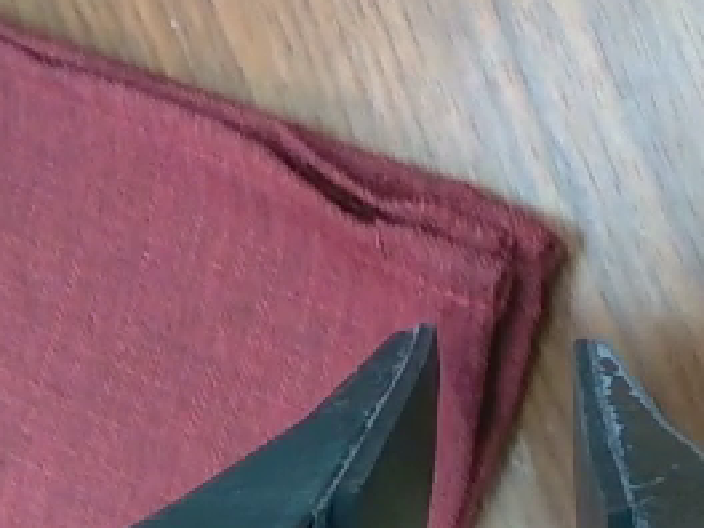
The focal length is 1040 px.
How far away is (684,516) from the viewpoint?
0.083 meters

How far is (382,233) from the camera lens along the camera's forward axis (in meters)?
0.182

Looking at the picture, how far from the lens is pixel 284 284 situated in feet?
0.631

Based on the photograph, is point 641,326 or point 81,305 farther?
point 81,305

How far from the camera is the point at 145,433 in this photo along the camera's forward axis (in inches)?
8.21

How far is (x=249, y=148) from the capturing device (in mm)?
194

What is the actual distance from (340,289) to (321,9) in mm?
50

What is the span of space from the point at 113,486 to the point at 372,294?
67 millimetres

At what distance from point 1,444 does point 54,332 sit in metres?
0.026

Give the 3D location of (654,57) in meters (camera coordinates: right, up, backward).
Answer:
(0.048, 0.033, -0.160)

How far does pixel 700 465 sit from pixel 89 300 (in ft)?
0.471

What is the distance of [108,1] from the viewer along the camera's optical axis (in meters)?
0.211

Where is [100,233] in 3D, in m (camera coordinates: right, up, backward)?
(-0.047, 0.006, -0.211)

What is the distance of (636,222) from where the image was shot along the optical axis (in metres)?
0.163

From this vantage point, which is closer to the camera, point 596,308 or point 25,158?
point 596,308

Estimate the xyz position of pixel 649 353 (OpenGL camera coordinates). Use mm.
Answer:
(48, -15, -163)

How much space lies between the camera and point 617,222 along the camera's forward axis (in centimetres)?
16.5

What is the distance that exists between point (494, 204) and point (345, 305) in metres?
0.033

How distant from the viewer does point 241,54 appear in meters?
0.197

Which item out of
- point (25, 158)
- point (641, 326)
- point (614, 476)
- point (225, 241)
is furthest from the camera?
point (25, 158)

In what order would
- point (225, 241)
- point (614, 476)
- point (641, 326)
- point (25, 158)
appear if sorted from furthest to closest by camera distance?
1. point (25, 158)
2. point (225, 241)
3. point (641, 326)
4. point (614, 476)

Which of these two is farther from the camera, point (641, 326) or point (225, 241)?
point (225, 241)

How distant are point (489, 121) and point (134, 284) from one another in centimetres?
7.6
